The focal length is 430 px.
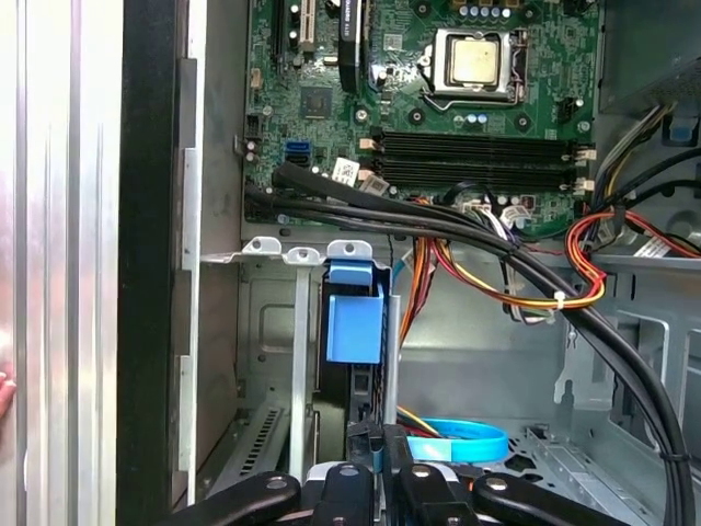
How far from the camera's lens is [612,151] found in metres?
0.303

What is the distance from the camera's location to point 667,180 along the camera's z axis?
315 mm

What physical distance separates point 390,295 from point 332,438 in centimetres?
6.3

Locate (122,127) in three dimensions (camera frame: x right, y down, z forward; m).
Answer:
(-0.080, -0.049, 0.149)

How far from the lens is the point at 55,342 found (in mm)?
328

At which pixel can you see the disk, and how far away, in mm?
(353,382), 175 mm

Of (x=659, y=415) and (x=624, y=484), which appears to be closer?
(x=659, y=415)

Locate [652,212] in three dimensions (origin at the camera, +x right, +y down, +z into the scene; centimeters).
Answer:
(22.3, -4.2, 31.8)

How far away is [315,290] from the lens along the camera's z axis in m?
0.182

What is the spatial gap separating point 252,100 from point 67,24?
0.507 ft

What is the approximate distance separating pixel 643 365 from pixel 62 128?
0.404 metres

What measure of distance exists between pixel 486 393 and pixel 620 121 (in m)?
0.225

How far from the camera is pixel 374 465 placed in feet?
0.458

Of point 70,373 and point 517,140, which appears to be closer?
point 517,140

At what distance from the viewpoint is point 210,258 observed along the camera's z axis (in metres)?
0.170

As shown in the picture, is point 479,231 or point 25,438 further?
point 25,438

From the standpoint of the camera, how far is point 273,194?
11.57 inches

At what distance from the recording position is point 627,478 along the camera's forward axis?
0.257 meters
